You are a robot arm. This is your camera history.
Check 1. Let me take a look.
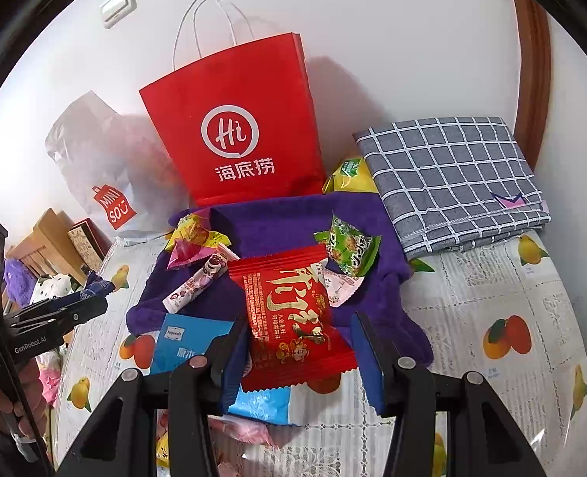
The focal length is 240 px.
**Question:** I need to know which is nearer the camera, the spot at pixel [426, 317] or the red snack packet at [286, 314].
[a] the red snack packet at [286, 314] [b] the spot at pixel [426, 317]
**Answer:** a

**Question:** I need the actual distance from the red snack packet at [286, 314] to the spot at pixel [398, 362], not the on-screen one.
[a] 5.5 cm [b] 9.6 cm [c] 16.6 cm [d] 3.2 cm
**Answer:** a

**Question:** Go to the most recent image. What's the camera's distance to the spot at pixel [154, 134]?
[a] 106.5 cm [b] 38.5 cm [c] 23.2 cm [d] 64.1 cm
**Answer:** b

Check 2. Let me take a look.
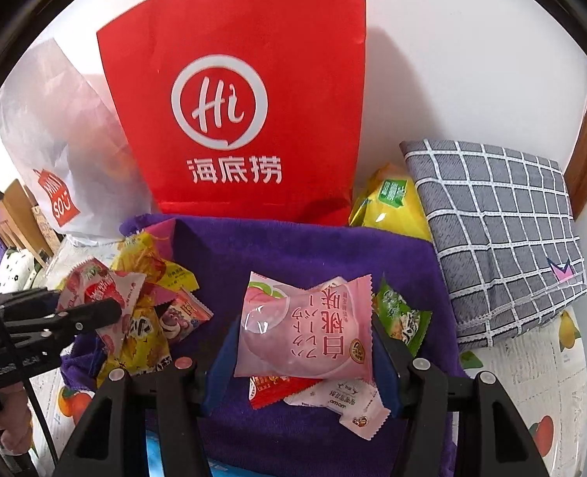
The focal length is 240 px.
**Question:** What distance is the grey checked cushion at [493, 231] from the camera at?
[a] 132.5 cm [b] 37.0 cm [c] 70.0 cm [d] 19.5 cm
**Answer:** d

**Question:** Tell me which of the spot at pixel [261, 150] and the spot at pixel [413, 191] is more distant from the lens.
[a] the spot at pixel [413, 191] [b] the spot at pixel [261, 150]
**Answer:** a

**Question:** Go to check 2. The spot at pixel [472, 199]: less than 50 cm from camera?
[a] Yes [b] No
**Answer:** a

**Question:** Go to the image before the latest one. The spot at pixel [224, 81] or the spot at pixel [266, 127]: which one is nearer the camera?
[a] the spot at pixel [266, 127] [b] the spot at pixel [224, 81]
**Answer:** b

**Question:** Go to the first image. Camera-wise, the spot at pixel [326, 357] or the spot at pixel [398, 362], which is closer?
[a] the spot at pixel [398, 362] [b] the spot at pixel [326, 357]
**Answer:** a

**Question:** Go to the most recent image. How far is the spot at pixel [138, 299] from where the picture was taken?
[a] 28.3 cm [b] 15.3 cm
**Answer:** b

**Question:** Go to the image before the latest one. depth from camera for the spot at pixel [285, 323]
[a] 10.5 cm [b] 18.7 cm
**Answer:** a

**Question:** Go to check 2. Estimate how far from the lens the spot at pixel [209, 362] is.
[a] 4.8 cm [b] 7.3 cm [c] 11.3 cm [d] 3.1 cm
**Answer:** b

